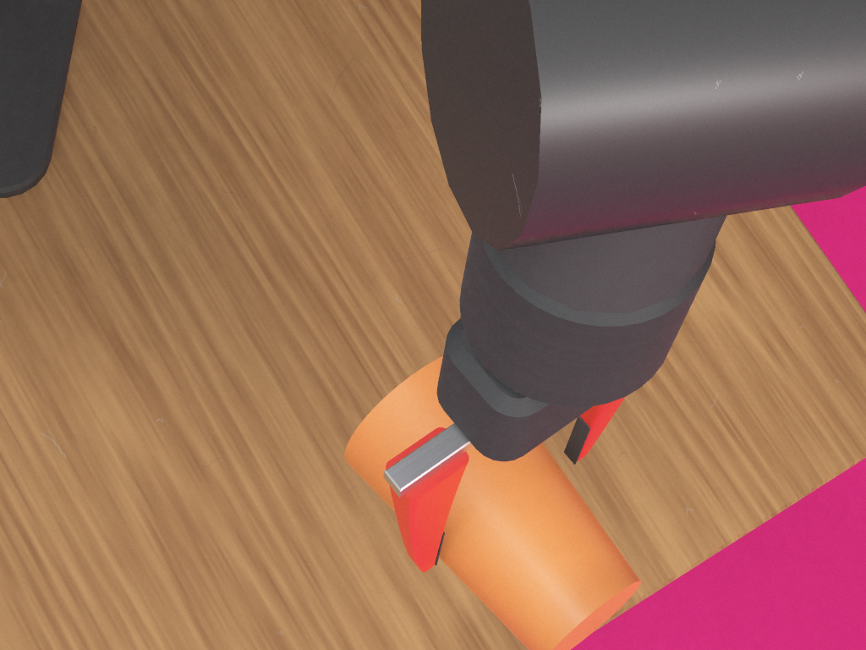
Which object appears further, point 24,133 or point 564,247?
point 24,133

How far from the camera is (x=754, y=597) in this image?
142.2 cm

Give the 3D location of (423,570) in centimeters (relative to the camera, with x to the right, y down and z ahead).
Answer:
(-0.4, 9.3, 56.6)

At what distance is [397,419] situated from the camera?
57.6 centimetres

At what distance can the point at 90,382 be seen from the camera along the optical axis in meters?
0.720

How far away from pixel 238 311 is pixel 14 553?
0.521 feet

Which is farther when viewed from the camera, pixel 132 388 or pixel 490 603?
pixel 132 388

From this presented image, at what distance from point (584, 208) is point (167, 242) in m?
0.471

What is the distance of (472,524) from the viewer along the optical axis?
0.566 metres

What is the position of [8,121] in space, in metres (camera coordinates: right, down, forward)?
(-0.213, -0.102, 0.748)

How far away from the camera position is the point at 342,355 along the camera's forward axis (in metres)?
0.750

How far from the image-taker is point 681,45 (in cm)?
29.7

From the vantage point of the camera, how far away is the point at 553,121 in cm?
29.4

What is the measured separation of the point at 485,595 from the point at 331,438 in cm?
18.2

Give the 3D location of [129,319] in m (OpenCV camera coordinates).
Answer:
(-0.149, -0.003, 0.735)

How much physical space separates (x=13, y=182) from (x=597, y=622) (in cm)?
36.4

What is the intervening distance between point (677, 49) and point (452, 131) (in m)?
0.069

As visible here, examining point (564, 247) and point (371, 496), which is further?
point (371, 496)

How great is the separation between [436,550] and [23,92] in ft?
1.156

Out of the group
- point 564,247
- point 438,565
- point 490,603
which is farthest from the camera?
point 438,565

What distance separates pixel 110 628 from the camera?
681 mm

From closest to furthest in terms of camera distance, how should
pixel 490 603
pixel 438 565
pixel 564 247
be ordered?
pixel 564 247
pixel 490 603
pixel 438 565

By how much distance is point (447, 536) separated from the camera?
0.573 meters
